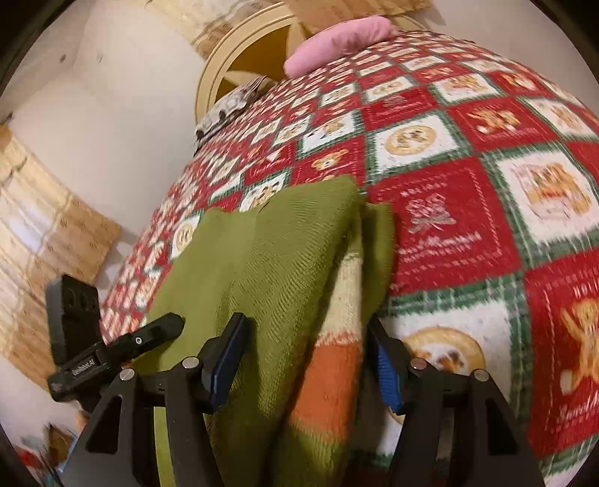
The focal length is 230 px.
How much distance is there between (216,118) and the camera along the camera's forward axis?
3.465 feet

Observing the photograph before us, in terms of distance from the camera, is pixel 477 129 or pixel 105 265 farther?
pixel 105 265

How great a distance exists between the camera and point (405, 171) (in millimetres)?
156

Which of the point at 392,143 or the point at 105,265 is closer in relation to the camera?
the point at 392,143

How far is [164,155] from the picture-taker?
1.73 meters

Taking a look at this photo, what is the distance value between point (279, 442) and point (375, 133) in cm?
26.5

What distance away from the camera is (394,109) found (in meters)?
0.21

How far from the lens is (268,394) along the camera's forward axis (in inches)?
3.50

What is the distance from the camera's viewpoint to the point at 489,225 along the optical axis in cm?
9.7

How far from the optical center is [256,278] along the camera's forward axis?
0.431 ft

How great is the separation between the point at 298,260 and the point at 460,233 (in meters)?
0.09

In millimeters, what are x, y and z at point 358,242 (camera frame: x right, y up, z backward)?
(30, 8, -119)

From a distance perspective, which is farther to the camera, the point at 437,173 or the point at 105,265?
the point at 105,265

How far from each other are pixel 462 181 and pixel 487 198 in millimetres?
23

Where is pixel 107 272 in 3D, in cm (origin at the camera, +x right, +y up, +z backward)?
(-154.4, -12.2, -135.4)

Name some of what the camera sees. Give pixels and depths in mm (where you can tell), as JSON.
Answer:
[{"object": "patterned pillow", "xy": [232, 105], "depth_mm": 1015}, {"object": "cream headboard", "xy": [247, 56]}]

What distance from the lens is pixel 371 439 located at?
80 mm

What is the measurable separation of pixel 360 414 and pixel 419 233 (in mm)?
105
